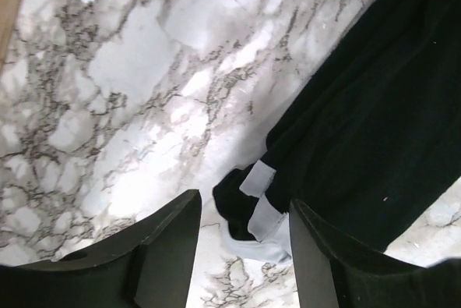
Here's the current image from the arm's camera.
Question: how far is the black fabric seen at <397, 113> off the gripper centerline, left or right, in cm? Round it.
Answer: Right 9 centimeters.

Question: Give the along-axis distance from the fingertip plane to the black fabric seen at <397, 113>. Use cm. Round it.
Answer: About 5 centimeters.

